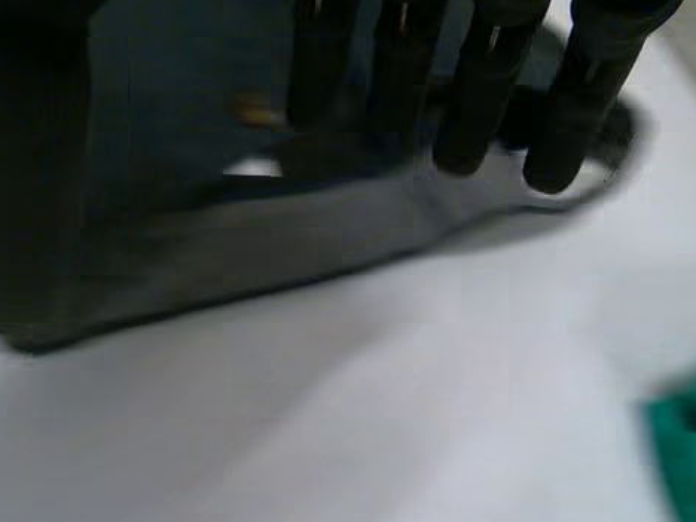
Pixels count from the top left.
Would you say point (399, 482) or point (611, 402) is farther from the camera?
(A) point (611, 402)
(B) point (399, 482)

(A) point (611, 402)

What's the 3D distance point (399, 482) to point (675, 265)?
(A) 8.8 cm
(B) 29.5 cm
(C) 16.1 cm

(B) 29.5 cm

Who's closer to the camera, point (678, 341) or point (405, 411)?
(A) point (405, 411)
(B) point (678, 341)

(A) point (405, 411)

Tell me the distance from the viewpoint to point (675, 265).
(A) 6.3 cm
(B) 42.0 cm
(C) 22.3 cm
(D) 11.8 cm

(B) 42.0 cm

